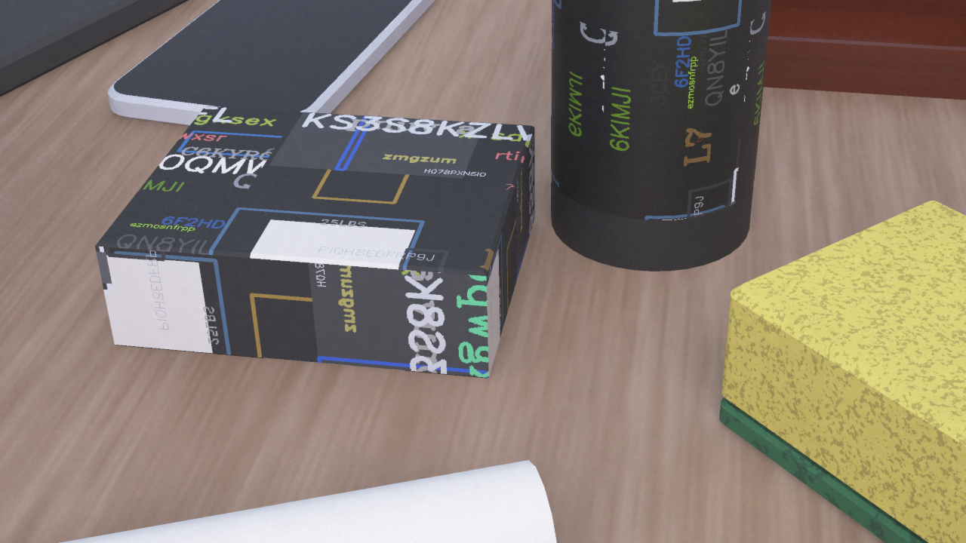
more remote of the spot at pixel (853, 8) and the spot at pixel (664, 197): The spot at pixel (853, 8)
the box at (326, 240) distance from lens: 31.1 cm
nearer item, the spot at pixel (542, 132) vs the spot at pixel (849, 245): The spot at pixel (849, 245)
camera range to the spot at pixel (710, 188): 34.1 cm
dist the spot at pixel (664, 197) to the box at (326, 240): 8.5 cm
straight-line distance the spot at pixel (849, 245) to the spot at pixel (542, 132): 14.3 cm
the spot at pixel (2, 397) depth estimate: 31.2 cm
